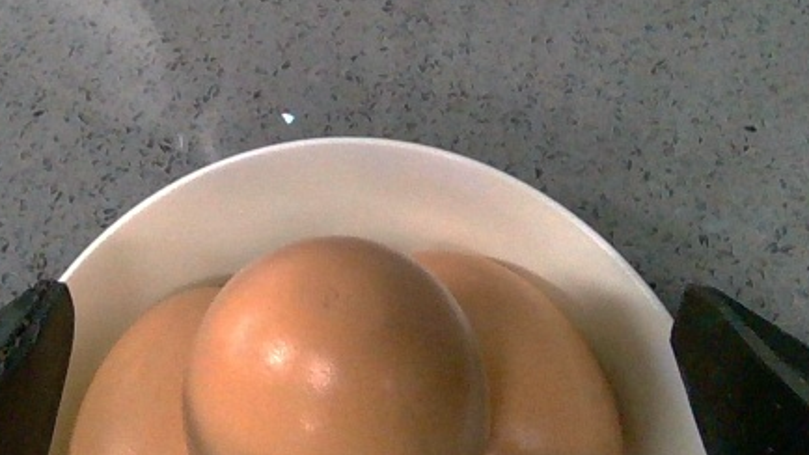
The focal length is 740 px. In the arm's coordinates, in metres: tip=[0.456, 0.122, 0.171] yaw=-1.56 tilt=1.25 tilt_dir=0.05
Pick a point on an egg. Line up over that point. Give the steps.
Egg: pixel (334, 381)
Going straight down, the gripper lands at: (359, 305)
Gap right in the picture ≈ -0.003 m
Gap up in the picture ≈ -0.013 m
Picture right, in the arm's axes = (cos(yaw), sin(yaw)) = (cos(-1.56), sin(-1.56)) = (0.011, -1.000)
Picture up, in the arm's axes = (-sin(yaw), cos(yaw)) = (1.000, 0.011)
Move = gap right × picture right + gap up × picture up = -0.003 × (0.011, -1.000) + (-0.013) × (1.000, 0.011) = (-0.013, 0.003) m
Goal = tip + move = (0.456, 0.122) + (-0.013, 0.003) = (0.443, 0.125) m
Length of the move = √((-0.013)² + 0.003²) = 0.013 m
Lined up already (within 0.02 m)? 0.013 < 0.02, so yes
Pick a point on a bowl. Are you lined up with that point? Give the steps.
Bowl: pixel (409, 196)
Going straight down, the gripper lands at: (359, 305)
Gap right in the picture ≈ 0.009 m
Gap up in the picture ≈ 0.040 m
Picture right, in the arm's axes = (cos(yaw), sin(yaw)) = (cos(-1.56), sin(-1.56)) = (0.011, -1.000)
Picture up, in the arm's axes = (-sin(yaw), cos(yaw)) = (1.000, 0.011)
Move = gap right × picture right + gap up × picture up = 0.009 × (0.011, -1.000) + 0.040 × (1.000, 0.011) = (0.040, -0.009) m
Goal = tip + move = (0.456, 0.122) + (0.040, -0.009) = (0.496, 0.113) m
Length of the move = √(0.040² + (-0.009)²) = 0.041 m
Lined up (within 0.02 m)? 0.041 ≥ 0.02, so no
